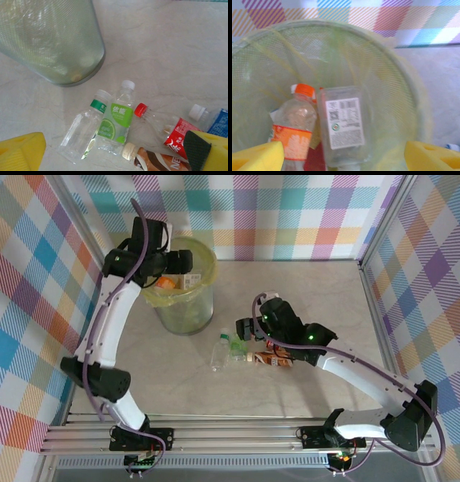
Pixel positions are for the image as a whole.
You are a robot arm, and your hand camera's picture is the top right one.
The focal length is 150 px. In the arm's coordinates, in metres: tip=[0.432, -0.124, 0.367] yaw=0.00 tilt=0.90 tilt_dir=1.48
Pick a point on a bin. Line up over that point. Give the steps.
Bin: pixel (406, 88)
Where the gripper would land: (331, 157)
Offset right in the picture ≈ 0.093 m
Offset up in the picture ≈ 0.082 m
Picture right, in the arm's axes = (cos(yaw), sin(yaw)) = (cos(0.00), sin(0.00)) = (1.000, 0.000)
Picture up, in the arm's axes = (-sin(yaw), cos(yaw)) = (0.000, 1.000)
Move = offset right × picture right + offset up × picture up = 0.093 × (1.000, 0.000) + 0.082 × (0.000, 1.000) = (0.093, 0.082) m
Goal = tip + move = (0.432, -0.124) + (0.093, 0.082) = (0.525, -0.042) m
Length of the move = √(0.093² + 0.082²) = 0.124 m
Lined up to begin with (within 0.02 m)? 0.124 ≥ 0.02, so no
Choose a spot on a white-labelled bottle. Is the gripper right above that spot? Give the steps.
White-labelled bottle: pixel (343, 126)
Where the gripper would land: (331, 157)
Offset right in the picture ≈ 0.018 m
Offset up in the picture ≈ 0.050 m
Picture right, in the arm's axes = (cos(yaw), sin(yaw)) = (cos(0.00), sin(0.00)) = (1.000, 0.000)
Picture up, in the arm's axes = (-sin(yaw), cos(yaw)) = (0.000, 1.000)
Move = offset right × picture right + offset up × picture up = 0.018 × (1.000, 0.000) + 0.050 × (0.000, 1.000) = (0.018, 0.050) m
Goal = tip + move = (0.432, -0.124) + (0.018, 0.050) = (0.450, -0.074) m
Length of the move = √(0.018² + 0.050²) = 0.053 m
Lined up (within 0.02 m)? 0.053 ≥ 0.02, so no
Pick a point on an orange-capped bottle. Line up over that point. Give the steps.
Orange-capped bottle: pixel (297, 126)
Where the gripper would land: (331, 157)
Offset right in the picture ≈ -0.053 m
Offset up in the picture ≈ 0.040 m
Picture right, in the arm's axes = (cos(yaw), sin(yaw)) = (cos(0.00), sin(0.00)) = (1.000, 0.000)
Picture up, in the arm's axes = (-sin(yaw), cos(yaw)) = (0.000, 1.000)
Move = offset right × picture right + offset up × picture up = -0.053 × (1.000, 0.000) + 0.040 × (0.000, 1.000) = (-0.053, 0.040) m
Goal = tip + move = (0.432, -0.124) + (-0.053, 0.040) = (0.379, -0.084) m
Length of the move = √((-0.053)² + 0.040²) = 0.066 m
Lined up to begin with (within 0.02 m)? 0.066 ≥ 0.02, so no
